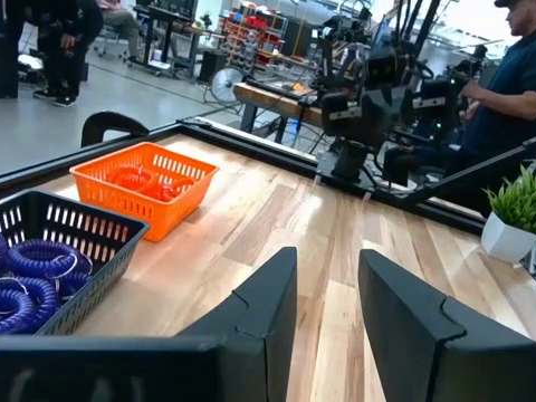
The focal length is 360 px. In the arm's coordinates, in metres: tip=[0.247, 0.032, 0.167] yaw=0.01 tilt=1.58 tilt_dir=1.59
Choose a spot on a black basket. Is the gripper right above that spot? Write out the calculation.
Black basket: at (35, 216)
Going straight down, the gripper lands: below the picture
Gap right in the picture ≈ -0.226 m
Gap up in the picture ≈ 0.205 m
Picture right, in the arm's axes = (cos(yaw), sin(yaw)) = (cos(0.01), sin(0.01)) = (1.000, 0.010)
Picture up, in the arm's axes = (-sin(yaw), cos(yaw)) = (-0.010, 1.000)
Move = gap right × picture right + gap up × picture up = -0.226 × (1.000, 0.010) + 0.205 × (-0.010, 1.000) = (-0.228, 0.203) m
Target = tip + move = (0.247, 0.032) + (-0.228, 0.203) = (0.019, 0.235) m
Length of the move = √((-0.228)² + 0.203²) = 0.305 m
Lined up (within 0.02 m)? 0.305 ≥ 0.02, so no
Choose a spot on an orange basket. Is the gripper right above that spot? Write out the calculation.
Orange basket: at (176, 166)
Going straight down, the gripper lands: below the picture
Gap right in the picture ≈ -0.162 m
Gap up in the picture ≈ 0.396 m
Picture right, in the arm's axes = (cos(yaw), sin(yaw)) = (cos(0.01), sin(0.01)) = (1.000, 0.010)
Picture up, in the arm's axes = (-sin(yaw), cos(yaw)) = (-0.010, 1.000)
Move = gap right × picture right + gap up × picture up = -0.162 × (1.000, 0.010) + 0.396 × (-0.010, 1.000) = (-0.166, 0.394) m
Target = tip + move = (0.247, 0.032) + (-0.166, 0.394) = (0.081, 0.426) m
Length of the move = √((-0.166)² + 0.394²) = 0.428 m
Lined up (within 0.02 m)? 0.428 ≥ 0.02, so no
